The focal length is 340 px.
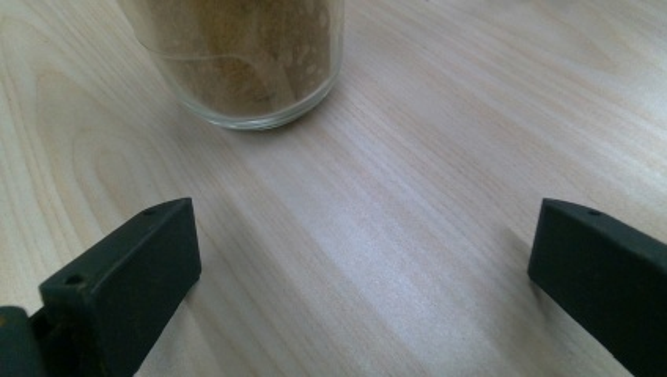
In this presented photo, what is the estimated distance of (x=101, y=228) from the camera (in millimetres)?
117

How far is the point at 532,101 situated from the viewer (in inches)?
5.73

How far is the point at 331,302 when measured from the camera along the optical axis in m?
0.11

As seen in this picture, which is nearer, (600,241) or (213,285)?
(600,241)

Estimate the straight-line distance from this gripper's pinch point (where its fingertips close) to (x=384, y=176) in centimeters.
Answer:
2.1

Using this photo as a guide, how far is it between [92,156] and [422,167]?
127 mm

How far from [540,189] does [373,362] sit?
8.6 centimetres

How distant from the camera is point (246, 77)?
0.11 meters

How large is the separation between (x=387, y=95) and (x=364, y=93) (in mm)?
10

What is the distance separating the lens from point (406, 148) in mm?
134

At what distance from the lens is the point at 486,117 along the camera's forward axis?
0.14 m

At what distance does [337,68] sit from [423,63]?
4.6 centimetres

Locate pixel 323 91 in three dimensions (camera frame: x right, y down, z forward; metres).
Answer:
(-0.004, -0.037, 0.131)

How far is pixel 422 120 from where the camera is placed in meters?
0.14

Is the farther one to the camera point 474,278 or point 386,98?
point 386,98

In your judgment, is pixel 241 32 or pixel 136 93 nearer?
pixel 241 32

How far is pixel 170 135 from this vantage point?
0.14 m

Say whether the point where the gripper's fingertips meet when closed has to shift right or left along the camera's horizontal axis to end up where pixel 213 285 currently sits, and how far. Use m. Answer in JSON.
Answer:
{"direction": "left", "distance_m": 0.047}

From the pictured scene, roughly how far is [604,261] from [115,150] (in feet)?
0.51

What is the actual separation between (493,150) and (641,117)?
0.07 metres

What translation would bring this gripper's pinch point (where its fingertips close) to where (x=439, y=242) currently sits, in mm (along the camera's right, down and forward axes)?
(27, 12, 3)

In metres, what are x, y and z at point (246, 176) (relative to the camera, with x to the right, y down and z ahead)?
(-0.032, -0.004, 0.127)

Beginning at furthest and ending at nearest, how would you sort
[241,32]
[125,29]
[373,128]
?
[125,29]
[373,128]
[241,32]

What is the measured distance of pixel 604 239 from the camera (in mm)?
67

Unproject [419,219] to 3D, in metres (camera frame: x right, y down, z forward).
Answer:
(0.030, 0.011, 0.119)

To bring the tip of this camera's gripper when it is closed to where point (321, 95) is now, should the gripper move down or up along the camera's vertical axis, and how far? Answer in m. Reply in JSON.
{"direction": "up", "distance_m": 0.042}

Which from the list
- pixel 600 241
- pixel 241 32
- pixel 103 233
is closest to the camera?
pixel 600 241
